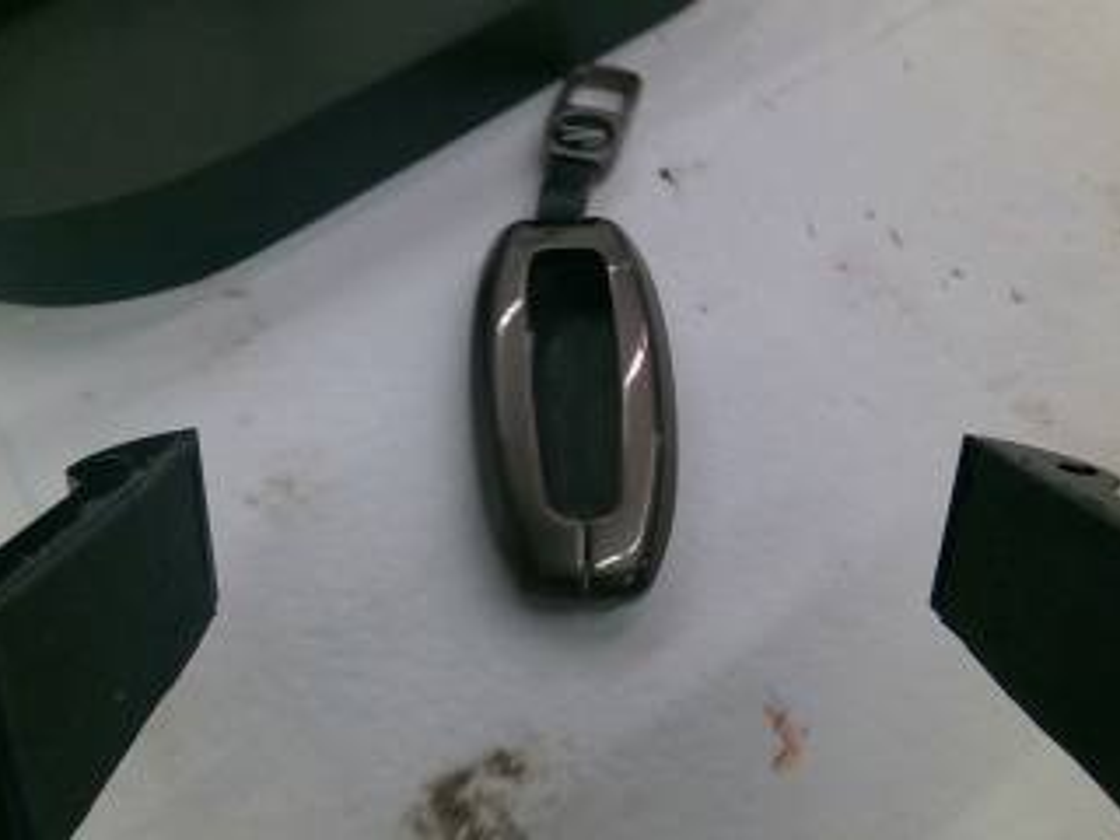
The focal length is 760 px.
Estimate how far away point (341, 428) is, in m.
0.168
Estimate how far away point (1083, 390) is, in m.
0.169
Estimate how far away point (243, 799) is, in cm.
13.4
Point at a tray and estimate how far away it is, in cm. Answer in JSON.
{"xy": [19, 141], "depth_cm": 21.3}
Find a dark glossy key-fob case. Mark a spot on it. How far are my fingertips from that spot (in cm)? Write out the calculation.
Where the fingertips would meet: pixel (562, 470), depth ≈ 11.4 cm
Dark glossy key-fob case: pixel (572, 411), depth ≈ 15.3 cm
Forward = object depth − fingertip depth = 15.3 − 11.4 = 3.9 cm
Right of the fingertips ≈ 0.5 cm
Down from the fingertips ≈ -0.9 cm
Total distance = √(forward² + right² + down²) = √(3.9² + 0.5² + (-0.9)²) = 4.0 cm
